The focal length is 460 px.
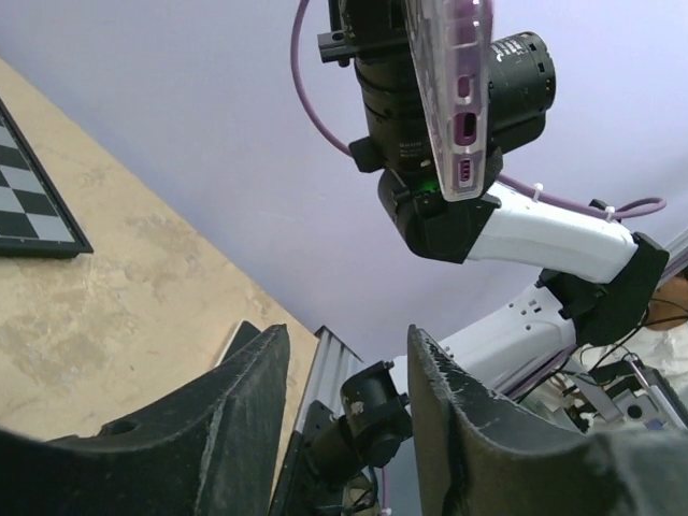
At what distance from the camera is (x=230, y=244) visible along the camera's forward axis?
0.783 metres

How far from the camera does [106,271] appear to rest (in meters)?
0.541

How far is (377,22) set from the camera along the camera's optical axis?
196 millimetres

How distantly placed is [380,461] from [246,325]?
0.873 ft

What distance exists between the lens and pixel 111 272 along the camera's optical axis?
0.545 meters

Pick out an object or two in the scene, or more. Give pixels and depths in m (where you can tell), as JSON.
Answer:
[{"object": "phone case", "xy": [452, 75]}, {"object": "chessboard", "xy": [17, 204], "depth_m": 0.484}]

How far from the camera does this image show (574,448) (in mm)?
36

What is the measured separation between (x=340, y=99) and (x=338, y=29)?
49.5 centimetres

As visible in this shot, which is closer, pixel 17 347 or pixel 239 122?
pixel 17 347

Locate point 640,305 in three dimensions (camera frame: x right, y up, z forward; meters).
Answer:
(0.289, -0.047, 0.430)

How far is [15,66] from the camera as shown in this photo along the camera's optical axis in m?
0.728

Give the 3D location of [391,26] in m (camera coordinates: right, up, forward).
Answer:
(0.021, 0.101, 0.200)

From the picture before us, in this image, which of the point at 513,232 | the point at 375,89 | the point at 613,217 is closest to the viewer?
the point at 375,89

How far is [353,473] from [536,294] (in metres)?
0.291

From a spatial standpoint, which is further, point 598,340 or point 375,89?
point 598,340

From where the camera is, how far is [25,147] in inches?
21.96

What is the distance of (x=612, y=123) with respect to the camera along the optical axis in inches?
26.41

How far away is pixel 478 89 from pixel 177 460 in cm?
9.2
